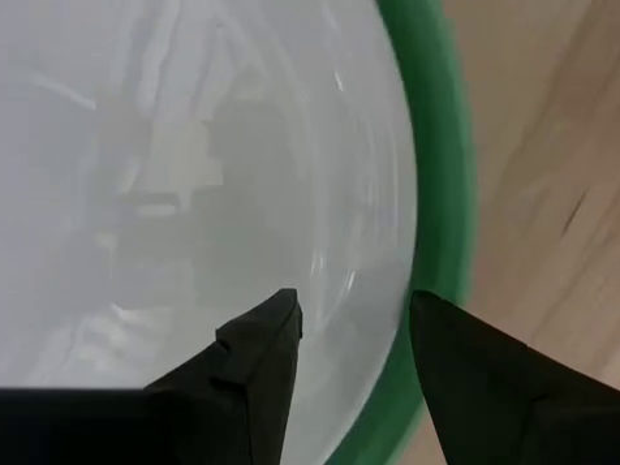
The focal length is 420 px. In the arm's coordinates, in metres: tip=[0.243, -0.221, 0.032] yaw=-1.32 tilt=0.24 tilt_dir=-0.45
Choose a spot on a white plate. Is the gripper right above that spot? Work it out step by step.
White plate: pixel (150, 160)
Spot straight below the gripper: (319, 277)
Offset right in the image ~ -0.052 m
Offset up in the image ~ 0.038 m
Image right, in the arm's axes = (cos(yaw), sin(yaw)) = (cos(-1.32), sin(-1.32)) = (0.248, -0.969)
Image up, in the arm's axes = (-sin(yaw), cos(yaw)) = (0.969, 0.248)
Move = offset right * image right + offset up * image up = -0.052 * (0.248, -0.969) + 0.038 * (0.969, 0.248) = (0.024, 0.060) m
Target = tip + move = (0.243, -0.221) + (0.024, 0.060) = (0.267, -0.161) m
Length of the move = sqrt(0.024**2 + 0.060**2) = 0.065 m
Lined up (within 0.02 m)? 0.065 >= 0.02, so no
